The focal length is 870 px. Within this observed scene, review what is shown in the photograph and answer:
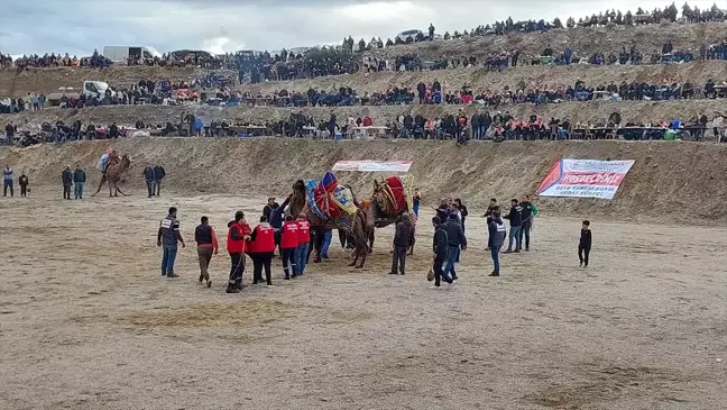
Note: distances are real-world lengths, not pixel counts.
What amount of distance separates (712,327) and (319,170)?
30.6 m

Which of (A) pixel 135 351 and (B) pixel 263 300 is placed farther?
(B) pixel 263 300

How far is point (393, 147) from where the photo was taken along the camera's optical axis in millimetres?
44156

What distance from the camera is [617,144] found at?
36906 mm

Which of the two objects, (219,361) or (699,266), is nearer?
(219,361)

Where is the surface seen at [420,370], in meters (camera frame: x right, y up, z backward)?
(0.82, -2.38, -12.52)

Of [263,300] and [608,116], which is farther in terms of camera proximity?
[608,116]

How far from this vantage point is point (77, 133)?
5447cm

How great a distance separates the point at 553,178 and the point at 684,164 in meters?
5.27

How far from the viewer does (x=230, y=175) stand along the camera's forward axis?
4659 cm

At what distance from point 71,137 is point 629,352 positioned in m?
47.5

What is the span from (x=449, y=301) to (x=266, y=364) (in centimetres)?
564

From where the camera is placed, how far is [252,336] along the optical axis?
14453 mm

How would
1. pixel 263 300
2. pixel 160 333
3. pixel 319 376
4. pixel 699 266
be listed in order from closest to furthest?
pixel 319 376 → pixel 160 333 → pixel 263 300 → pixel 699 266

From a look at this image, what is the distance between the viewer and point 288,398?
36.7 ft

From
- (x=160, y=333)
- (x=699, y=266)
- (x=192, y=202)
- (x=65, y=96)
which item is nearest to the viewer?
(x=160, y=333)

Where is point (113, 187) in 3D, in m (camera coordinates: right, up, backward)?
(-12.80, 0.92, -44.47)

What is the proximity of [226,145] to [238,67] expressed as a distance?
2507cm

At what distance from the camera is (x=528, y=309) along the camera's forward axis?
16688 millimetres

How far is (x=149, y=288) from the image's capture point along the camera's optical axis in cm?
1878

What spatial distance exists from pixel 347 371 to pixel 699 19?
53.0 metres

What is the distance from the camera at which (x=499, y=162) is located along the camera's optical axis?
129 feet

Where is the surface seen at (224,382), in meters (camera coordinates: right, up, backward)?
(-1.88, -2.41, -11.78)
